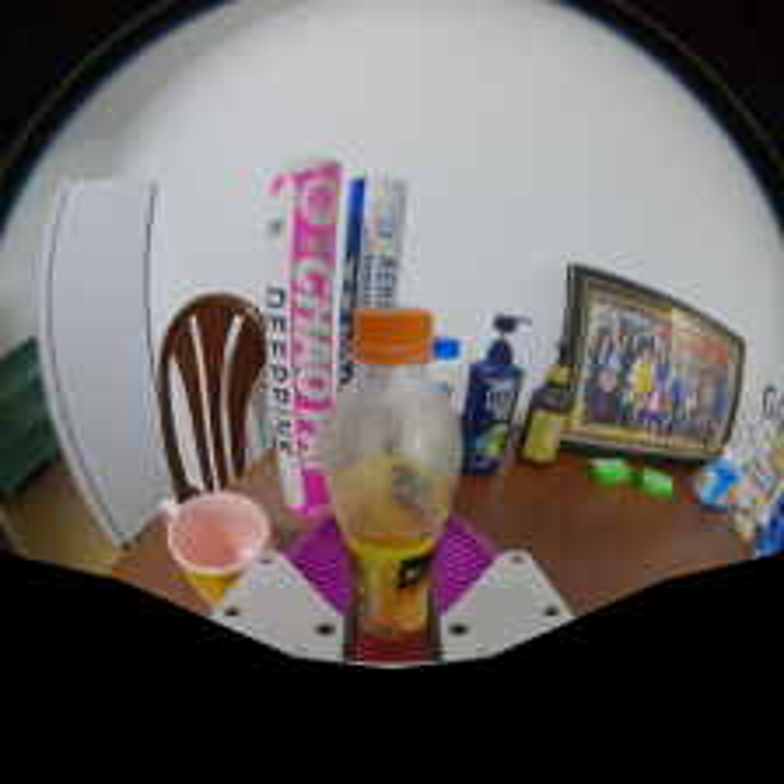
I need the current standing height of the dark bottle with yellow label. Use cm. It stands 16.6 centimetres high.
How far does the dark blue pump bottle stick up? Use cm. Its top is 19.7 centimetres up.
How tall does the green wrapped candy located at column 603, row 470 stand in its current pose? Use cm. I'd say 2.6 centimetres.
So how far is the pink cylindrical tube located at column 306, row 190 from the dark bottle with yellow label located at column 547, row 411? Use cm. It comes to 44.1 centimetres.
